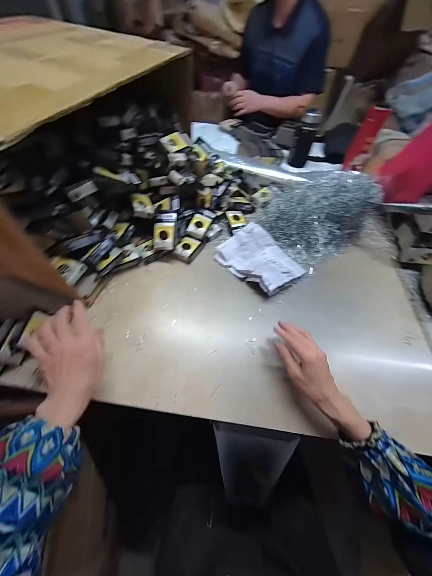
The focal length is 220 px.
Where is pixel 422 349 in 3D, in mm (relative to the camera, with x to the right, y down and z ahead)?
(437, 131, 462)

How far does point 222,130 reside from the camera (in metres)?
1.003

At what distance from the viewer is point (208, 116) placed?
1.885 meters

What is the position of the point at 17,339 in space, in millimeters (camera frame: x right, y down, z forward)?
(-347, 91, 381)

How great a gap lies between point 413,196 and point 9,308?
1.010 meters

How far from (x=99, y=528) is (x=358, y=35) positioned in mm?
2882

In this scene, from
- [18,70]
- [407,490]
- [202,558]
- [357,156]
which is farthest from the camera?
[357,156]

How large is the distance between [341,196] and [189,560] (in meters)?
0.828

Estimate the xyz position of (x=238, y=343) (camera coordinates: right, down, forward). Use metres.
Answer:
(0.046, 0.114, 0.442)

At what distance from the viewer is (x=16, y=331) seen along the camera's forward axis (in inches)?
15.17

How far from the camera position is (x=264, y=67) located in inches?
39.88

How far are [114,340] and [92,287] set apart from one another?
0.130 m

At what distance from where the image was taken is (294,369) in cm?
35.5

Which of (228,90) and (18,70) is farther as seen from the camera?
(228,90)

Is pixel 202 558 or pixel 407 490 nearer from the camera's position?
pixel 407 490

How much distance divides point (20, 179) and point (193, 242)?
348 millimetres

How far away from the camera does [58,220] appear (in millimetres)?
406

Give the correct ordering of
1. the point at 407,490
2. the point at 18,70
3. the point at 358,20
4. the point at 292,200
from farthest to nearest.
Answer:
the point at 358,20 → the point at 292,200 → the point at 18,70 → the point at 407,490

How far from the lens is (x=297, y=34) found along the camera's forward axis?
869mm

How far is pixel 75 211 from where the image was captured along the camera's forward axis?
1.410 feet

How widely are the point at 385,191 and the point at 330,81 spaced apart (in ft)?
6.042

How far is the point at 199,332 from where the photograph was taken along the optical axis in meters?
0.455

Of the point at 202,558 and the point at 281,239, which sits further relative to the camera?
the point at 281,239
